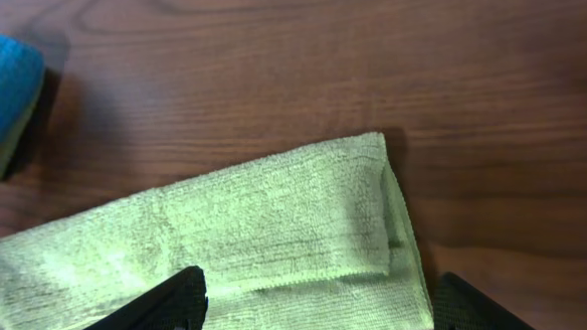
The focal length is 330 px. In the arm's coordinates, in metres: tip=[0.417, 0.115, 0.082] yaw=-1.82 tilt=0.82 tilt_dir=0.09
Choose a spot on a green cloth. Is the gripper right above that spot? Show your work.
Green cloth: pixel (288, 223)
Going straight down, the gripper lands at: (372, 293)
Gap right in the image ≈ -0.046 m
Gap up in the image ≈ 0.037 m
Image right, in the arm's axes = (cos(yaw), sin(yaw)) = (cos(-1.82), sin(-1.82)) = (-0.247, -0.969)
Image up, in the arm's axes = (-sin(yaw), cos(yaw)) = (0.969, -0.247)
Move = gap right × image right + gap up × image up = -0.046 × (-0.247, -0.969) + 0.037 × (0.969, -0.247) = (0.047, 0.035) m
New position = tip + move = (0.417, 0.115) + (0.047, 0.035) = (0.464, 0.150) m
Distance to move = √(0.047² + 0.035²) = 0.059 m
Lined up (within 0.02 m)? 0.059 ≥ 0.02, so no
